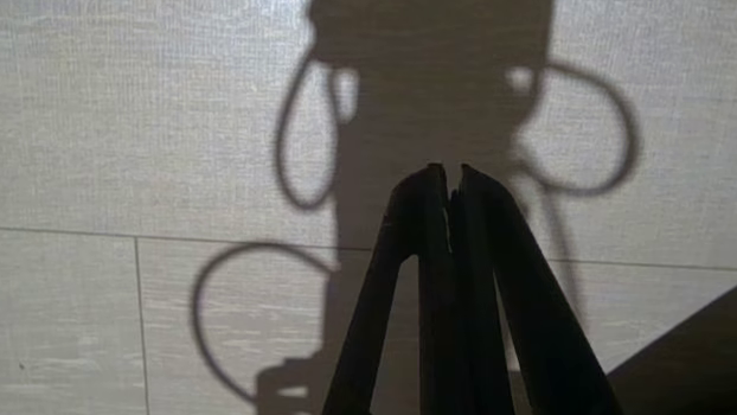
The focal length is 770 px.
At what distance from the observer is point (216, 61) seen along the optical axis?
43.2 cm

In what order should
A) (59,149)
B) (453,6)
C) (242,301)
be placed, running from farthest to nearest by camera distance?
(242,301) > (59,149) > (453,6)

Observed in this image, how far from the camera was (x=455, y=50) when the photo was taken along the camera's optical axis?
16.82 inches

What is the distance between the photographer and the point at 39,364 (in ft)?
1.67

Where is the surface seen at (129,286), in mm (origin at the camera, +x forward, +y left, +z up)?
(484, 150, -50)

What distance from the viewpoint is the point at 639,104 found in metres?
0.44

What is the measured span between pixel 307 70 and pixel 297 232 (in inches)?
3.88

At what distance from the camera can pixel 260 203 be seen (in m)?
0.46

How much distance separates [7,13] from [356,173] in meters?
0.21

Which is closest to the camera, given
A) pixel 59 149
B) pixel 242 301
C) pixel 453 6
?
pixel 453 6

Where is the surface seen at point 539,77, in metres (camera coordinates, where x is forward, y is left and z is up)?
(0.432, -0.096, 0.072)

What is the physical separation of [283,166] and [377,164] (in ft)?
0.18

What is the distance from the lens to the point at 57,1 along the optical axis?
0.42 m

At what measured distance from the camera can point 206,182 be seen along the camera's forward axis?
457 mm

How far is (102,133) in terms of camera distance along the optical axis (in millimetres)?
448

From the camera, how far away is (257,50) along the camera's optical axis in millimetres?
429

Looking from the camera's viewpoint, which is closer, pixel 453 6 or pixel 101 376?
pixel 453 6

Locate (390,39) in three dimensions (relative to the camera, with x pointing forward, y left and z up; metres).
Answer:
(0.426, -0.012, 0.092)

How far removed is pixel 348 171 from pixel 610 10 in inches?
6.72

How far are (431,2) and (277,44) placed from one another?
0.09 meters

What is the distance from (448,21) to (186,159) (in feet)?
0.56

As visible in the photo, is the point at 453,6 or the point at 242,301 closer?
the point at 453,6

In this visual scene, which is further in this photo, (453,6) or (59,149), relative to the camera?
(59,149)
